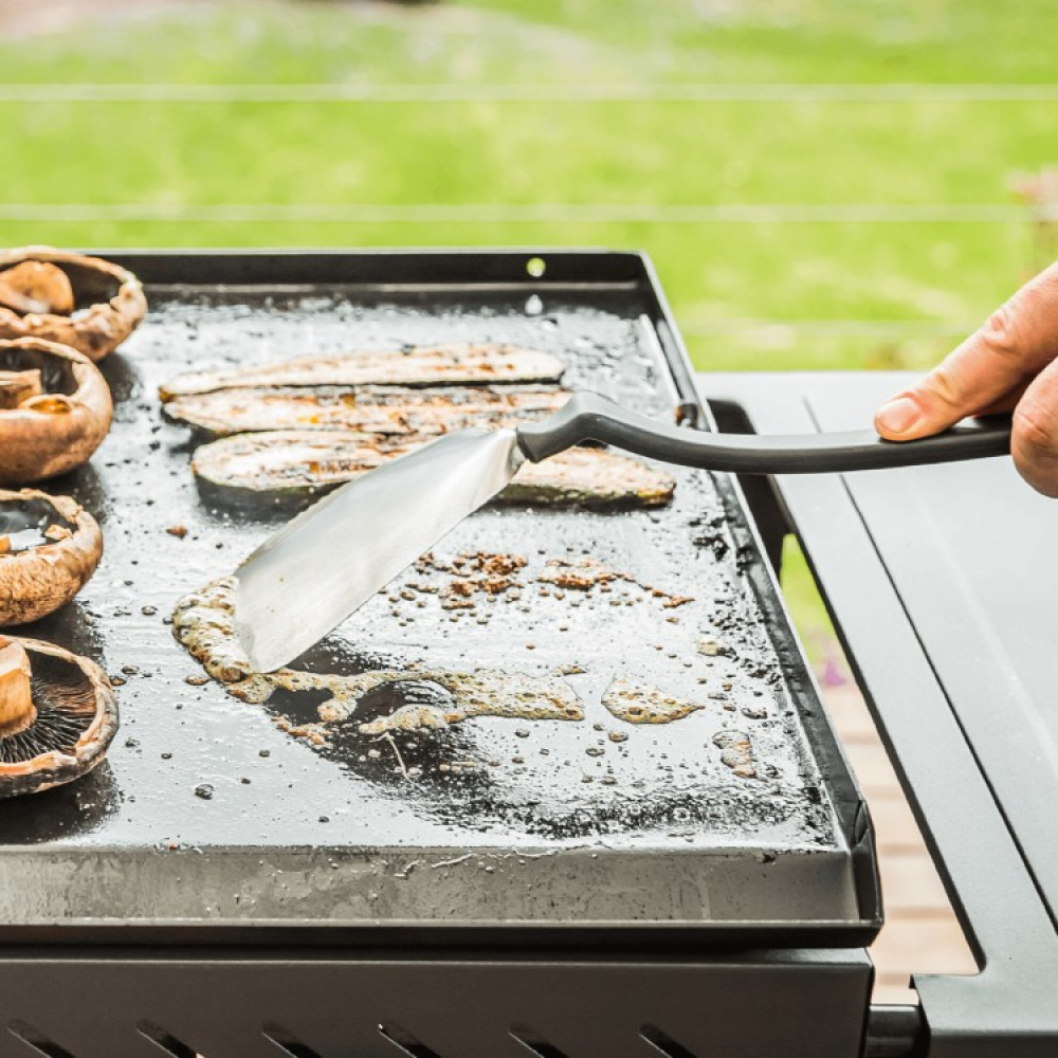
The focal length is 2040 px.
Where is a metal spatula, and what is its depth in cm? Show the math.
Location: (478, 473)
Opposite edges: (240, 568), (1007, 420)
Size in pixels = √((1007 − 240)² + (568 − 420)²) = 781 px
Real size ≈ 30.4 cm
Distance from the camera = focal length × real size ÷ size in pixels = 2040 × 30.4 ÷ 781 = 79.4 cm
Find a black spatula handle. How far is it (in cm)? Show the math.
Location: (754, 448)
Opposite edges: (517, 431), (1008, 452)
Size in pixels = √((1008 − 517)² + (452 − 431)²) = 491 px
Real size ≈ 18.1 cm
Distance from the camera = focal length × real size ÷ size in pixels = 2040 × 18.1 ÷ 491 = 75.2 cm
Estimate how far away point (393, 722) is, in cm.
78.5
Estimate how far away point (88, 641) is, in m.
0.83
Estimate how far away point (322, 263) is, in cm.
115.3
